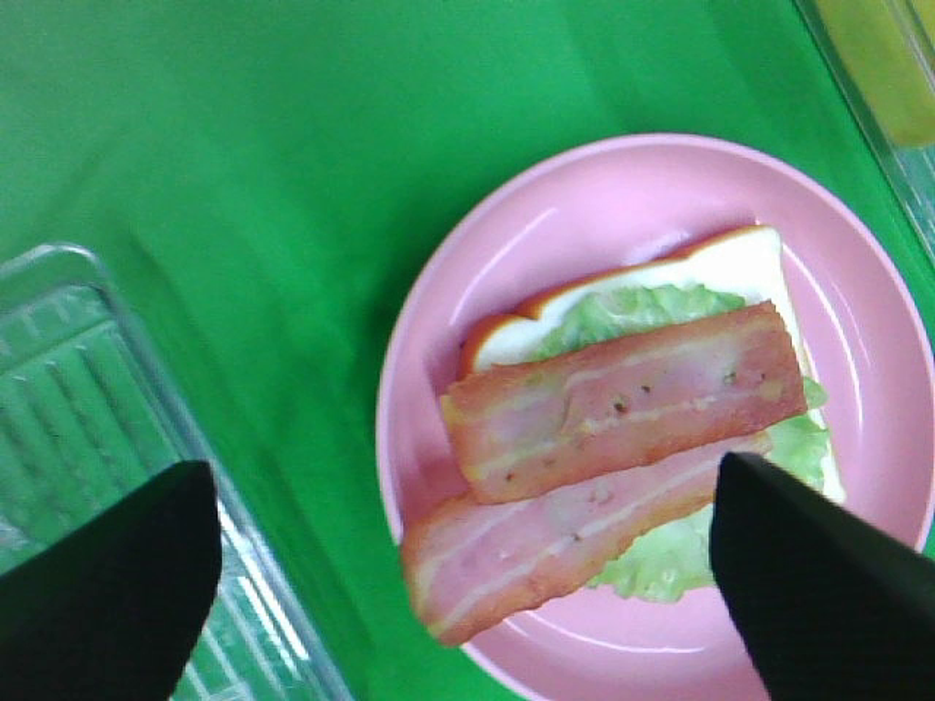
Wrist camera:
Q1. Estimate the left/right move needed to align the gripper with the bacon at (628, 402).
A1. Estimate: 58 millimetres right.

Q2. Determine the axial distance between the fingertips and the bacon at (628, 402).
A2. 120 millimetres or so.

